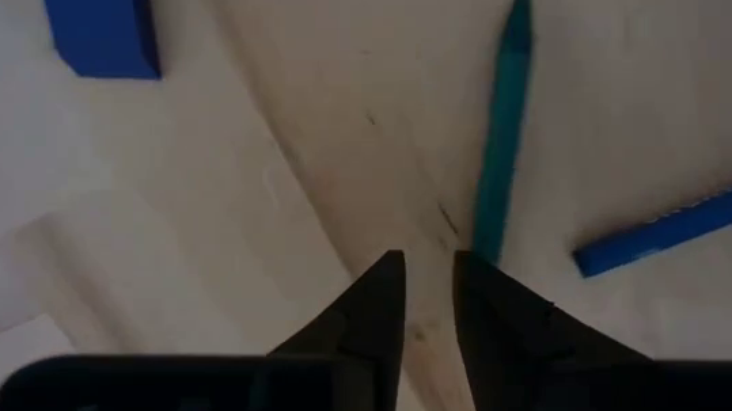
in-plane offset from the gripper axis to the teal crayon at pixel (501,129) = 14 millimetres to the right / 36 millimetres up
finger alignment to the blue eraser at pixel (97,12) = 77 millimetres to the left / 61 millimetres up
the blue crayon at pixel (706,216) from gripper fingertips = 66 millimetres
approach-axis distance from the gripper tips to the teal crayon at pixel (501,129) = 6 millimetres
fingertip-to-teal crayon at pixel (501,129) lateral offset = 14 millimetres to the right
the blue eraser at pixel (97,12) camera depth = 96 millimetres
